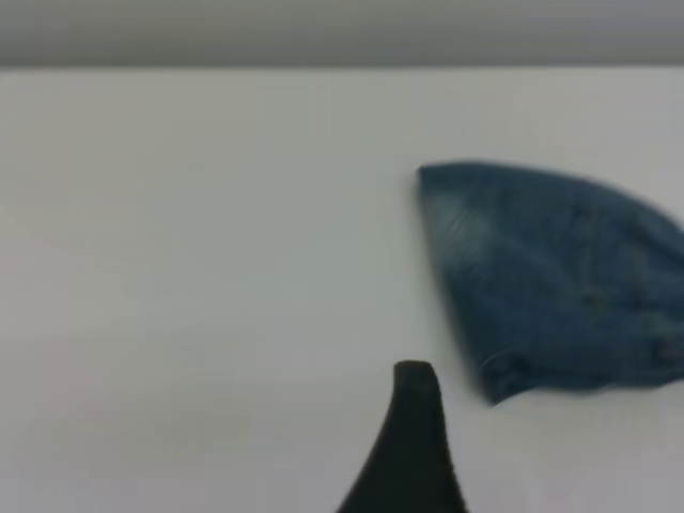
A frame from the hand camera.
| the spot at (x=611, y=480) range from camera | 45 centimetres |
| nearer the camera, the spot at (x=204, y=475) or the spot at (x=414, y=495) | the spot at (x=414, y=495) |
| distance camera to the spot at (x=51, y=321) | 49 centimetres |
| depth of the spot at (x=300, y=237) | 56 centimetres |
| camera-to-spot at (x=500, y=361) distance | 47 centimetres |
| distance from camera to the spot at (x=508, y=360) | 48 centimetres |
